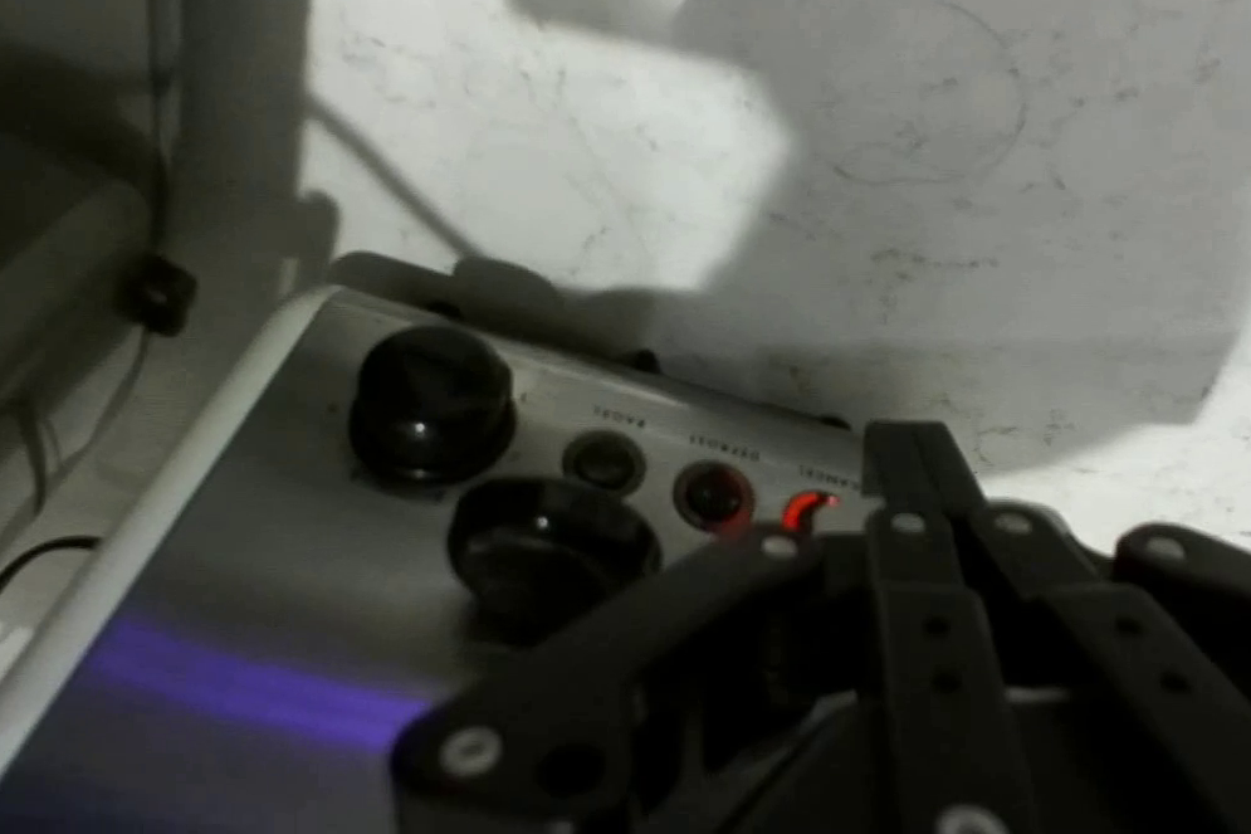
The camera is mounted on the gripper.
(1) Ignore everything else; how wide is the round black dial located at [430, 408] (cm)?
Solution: 2.9 centimetres.
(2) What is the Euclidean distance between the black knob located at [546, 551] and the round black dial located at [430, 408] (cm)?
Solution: 4.0 centimetres.
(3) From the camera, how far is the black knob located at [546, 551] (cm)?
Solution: 13.9 centimetres.
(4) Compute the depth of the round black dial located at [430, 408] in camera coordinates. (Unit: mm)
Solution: 162 millimetres.
